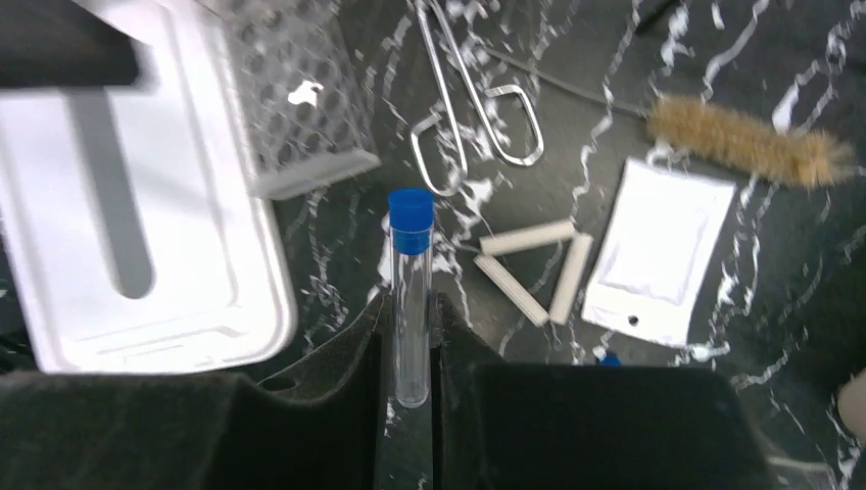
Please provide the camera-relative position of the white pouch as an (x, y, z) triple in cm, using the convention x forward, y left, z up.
(25.0, -13.5, 2.6)

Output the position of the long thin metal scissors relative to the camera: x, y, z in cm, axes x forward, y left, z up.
(26.7, -5.5, 5.5)

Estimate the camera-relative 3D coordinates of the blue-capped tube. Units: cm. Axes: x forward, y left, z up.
(12.5, 0.7, 1.3)

